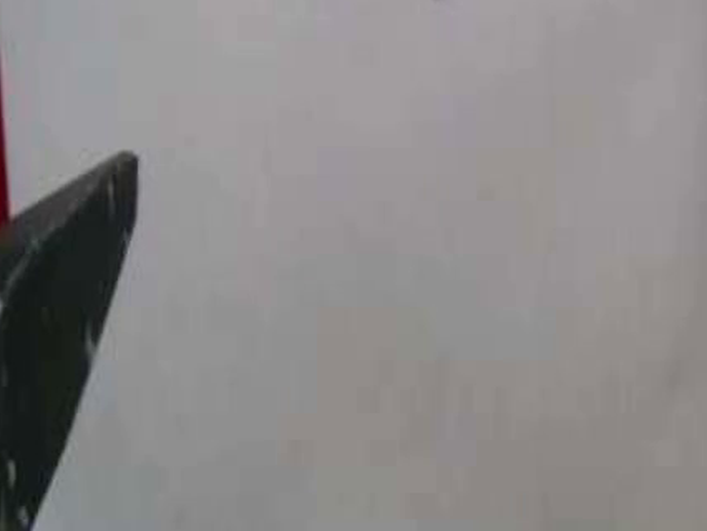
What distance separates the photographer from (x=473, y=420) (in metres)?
0.485

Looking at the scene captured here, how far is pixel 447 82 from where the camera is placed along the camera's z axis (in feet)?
1.479

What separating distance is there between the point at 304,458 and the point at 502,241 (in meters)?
0.160

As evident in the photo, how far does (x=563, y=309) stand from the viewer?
1.513 feet

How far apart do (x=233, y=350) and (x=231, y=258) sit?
4.4 centimetres

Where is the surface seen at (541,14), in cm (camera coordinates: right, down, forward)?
(10.3, -10.3, 43.2)

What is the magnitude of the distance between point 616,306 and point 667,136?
0.077 meters

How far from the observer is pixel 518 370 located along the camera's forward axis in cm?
47.4

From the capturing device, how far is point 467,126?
45.4 cm

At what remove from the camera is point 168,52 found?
484 millimetres

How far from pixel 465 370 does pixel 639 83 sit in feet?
0.519

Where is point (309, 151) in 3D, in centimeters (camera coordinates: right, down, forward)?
(-2.5, -5.0, 47.6)

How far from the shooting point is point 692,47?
41.7 centimetres

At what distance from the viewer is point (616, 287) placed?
0.452m

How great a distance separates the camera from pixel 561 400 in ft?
1.548

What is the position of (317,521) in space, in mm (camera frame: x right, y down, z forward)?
(-21, 118, 519)

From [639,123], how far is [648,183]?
25 mm

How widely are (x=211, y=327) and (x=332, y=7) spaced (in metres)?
0.166
